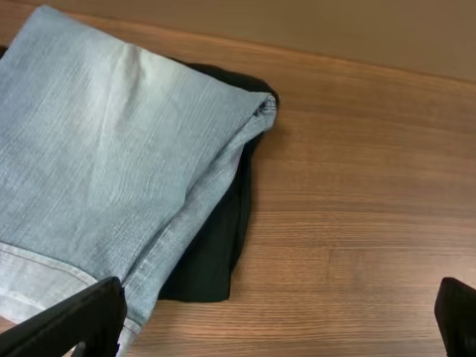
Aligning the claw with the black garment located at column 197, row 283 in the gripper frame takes 8 centimeters to the left and 15 centimeters down.
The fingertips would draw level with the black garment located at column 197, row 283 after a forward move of 16 centimeters.
